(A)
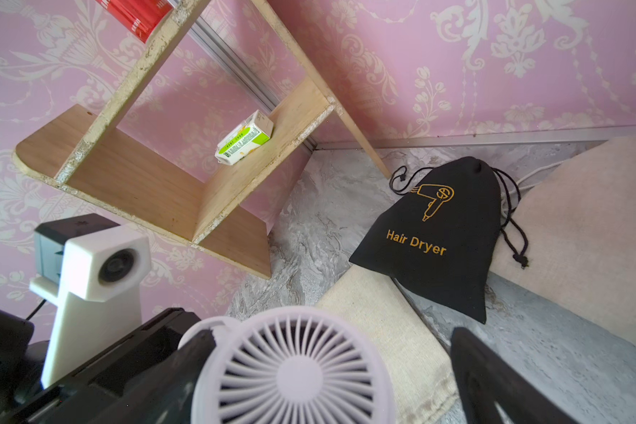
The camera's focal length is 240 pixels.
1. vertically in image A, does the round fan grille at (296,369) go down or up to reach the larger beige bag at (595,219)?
up
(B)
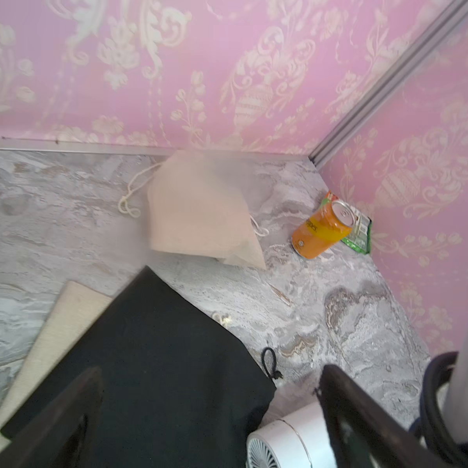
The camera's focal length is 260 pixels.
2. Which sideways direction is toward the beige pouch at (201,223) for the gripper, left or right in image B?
left
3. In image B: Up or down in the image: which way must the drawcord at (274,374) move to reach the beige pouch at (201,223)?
up
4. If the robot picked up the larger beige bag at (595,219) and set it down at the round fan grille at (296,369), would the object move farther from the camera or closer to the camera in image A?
closer
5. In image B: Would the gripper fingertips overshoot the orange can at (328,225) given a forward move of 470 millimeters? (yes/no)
yes
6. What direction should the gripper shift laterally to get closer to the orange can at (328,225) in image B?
right
